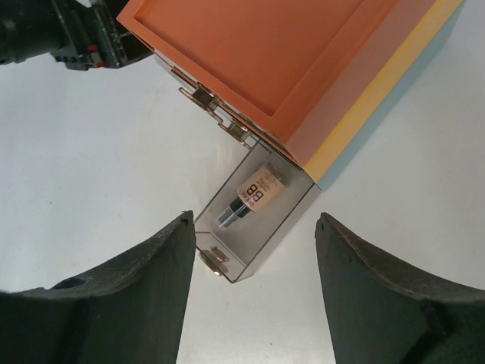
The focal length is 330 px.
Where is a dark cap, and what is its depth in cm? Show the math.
Position in the image: (239, 207)
Endpoints: (220, 227), (244, 203)
Span in pixels = sqrt((244 - 220)^2 + (227 - 203)^2) = 34 px
Actual span ≈ 4.2 cm
Distance = focal length * actual span / span in pixels = 330 * 4.2 / 34 = 40.8 cm
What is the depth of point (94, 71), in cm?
52.5
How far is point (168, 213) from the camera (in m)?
0.444
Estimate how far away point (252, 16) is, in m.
0.200
